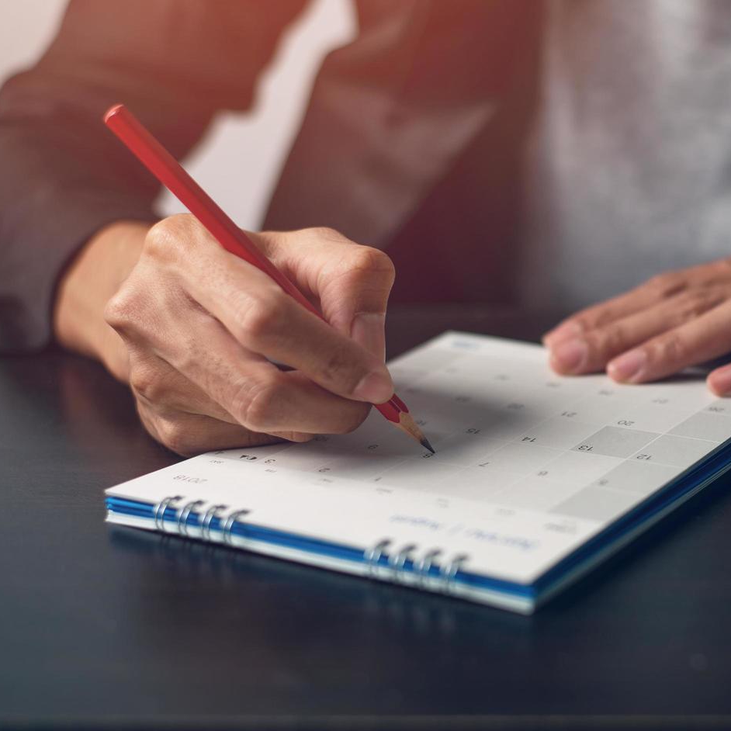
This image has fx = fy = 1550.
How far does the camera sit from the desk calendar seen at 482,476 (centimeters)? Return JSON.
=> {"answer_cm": 52.7}
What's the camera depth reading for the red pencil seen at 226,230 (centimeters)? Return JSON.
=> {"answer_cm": 55.4}
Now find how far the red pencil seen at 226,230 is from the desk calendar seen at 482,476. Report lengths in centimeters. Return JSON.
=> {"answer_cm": 13.0}
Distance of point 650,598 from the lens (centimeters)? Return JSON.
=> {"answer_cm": 47.0}
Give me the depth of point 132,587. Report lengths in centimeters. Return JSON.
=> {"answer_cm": 48.1}
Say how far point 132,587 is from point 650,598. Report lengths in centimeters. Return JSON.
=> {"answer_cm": 16.1}
